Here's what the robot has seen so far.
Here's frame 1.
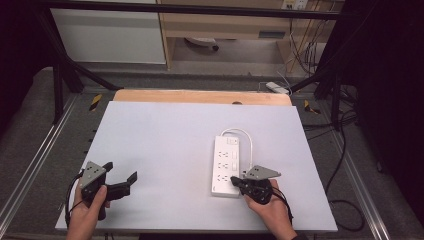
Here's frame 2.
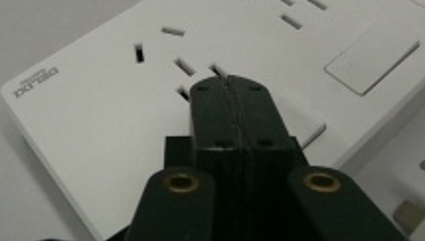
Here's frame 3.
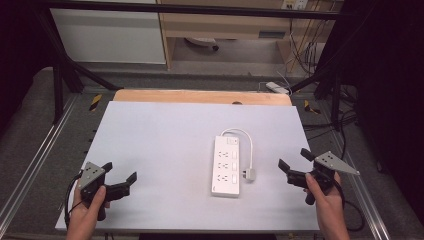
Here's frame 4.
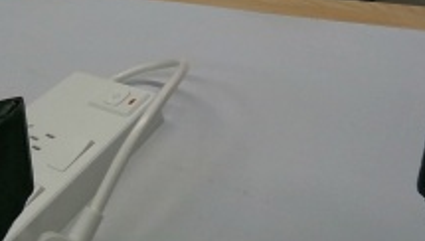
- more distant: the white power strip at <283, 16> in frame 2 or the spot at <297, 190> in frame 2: The white power strip at <283, 16> in frame 2
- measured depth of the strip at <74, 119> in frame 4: 29.3 cm
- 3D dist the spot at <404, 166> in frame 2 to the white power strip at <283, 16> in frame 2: 6.0 cm
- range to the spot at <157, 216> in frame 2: 6.5 cm
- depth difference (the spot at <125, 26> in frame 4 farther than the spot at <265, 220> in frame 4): 20.3 cm
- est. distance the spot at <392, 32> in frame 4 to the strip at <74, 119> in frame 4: 29.1 cm
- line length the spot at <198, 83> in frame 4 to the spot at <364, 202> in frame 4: 16.3 cm
